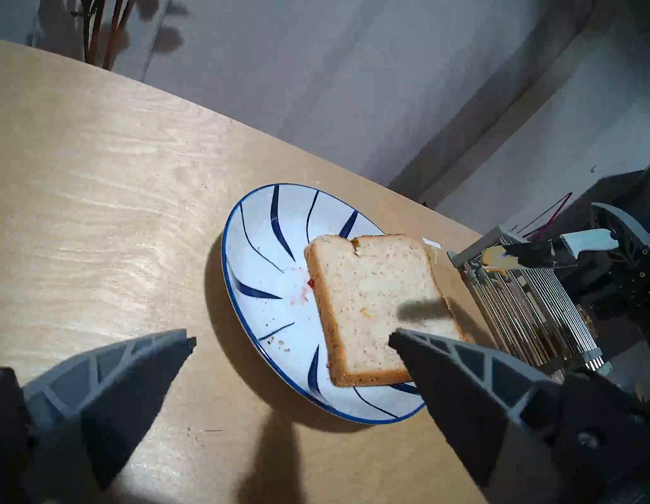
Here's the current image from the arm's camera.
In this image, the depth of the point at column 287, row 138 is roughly 166.0 centimeters.
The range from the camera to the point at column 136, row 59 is 110.8 centimeters.
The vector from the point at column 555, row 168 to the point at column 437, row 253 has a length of 256.2 centimeters.
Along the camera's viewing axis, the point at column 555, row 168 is 229.5 centimeters out.
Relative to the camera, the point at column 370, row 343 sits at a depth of 22.5 centimeters.
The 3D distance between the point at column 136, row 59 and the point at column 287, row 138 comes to 82.6 centimeters.
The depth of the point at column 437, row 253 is 47.0 centimeters.
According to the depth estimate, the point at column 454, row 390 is 8.2 centimeters from the camera.
